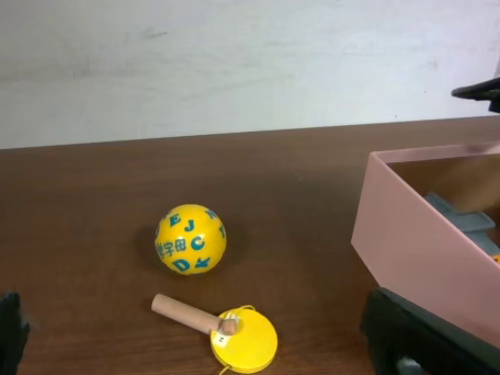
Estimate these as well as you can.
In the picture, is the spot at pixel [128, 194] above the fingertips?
Yes.

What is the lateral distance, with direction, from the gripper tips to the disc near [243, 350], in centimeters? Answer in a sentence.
Measured sideways from the fingers, the position of the disc near [243, 350] is 3.4 cm right.

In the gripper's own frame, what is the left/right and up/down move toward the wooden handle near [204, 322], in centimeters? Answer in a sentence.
Lining the jaws up with the wooden handle near [204, 322] requires a translation of 0.6 cm right and 14.6 cm down.

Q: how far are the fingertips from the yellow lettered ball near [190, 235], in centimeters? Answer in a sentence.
Distance from the claw tips to the yellow lettered ball near [190, 235] is estimated at 22.6 cm.

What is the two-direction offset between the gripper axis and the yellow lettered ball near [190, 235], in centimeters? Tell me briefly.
The gripper should go 0.7 cm left and 11.1 cm down.

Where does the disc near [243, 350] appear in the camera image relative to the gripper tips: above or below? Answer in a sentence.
In the camera image, the disc near [243, 350] is below the gripper tips.

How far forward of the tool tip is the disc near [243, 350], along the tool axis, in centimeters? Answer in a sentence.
Moving straight along its axis, the tool tip reaches the level of the disc near [243, 350] after 10.6 cm.

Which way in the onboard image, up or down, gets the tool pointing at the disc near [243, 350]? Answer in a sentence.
To be aimed dead at the disc near [243, 350], I should move in my camera view down.

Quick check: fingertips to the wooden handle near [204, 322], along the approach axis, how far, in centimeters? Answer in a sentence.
The along-axis distance from the fingertips to the wooden handle near [204, 322] works out to 12.8 cm.

